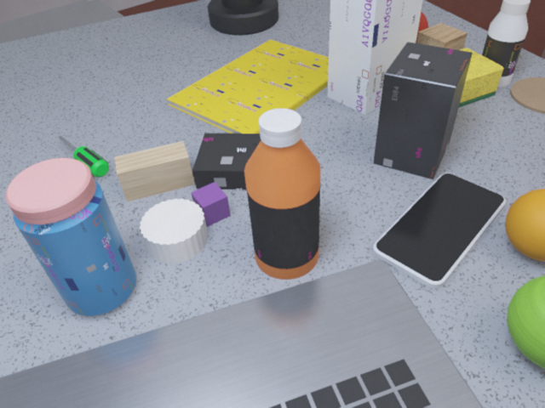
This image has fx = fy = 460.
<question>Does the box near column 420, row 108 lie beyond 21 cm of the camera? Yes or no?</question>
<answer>Yes.</answer>
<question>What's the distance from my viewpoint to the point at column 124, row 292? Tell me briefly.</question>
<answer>I'd say 39.1 cm.</answer>
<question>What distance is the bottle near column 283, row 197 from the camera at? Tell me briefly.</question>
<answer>34.2 cm or so.</answer>
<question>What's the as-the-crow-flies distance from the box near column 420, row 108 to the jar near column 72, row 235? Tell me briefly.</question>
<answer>approx 32.9 cm</answer>
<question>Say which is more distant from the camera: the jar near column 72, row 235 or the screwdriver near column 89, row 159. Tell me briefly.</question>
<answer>The farther one is the screwdriver.</answer>
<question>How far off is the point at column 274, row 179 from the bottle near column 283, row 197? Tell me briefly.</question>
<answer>1.5 cm</answer>
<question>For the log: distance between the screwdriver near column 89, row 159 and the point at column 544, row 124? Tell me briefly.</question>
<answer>Around 53.3 cm, point to point.</answer>
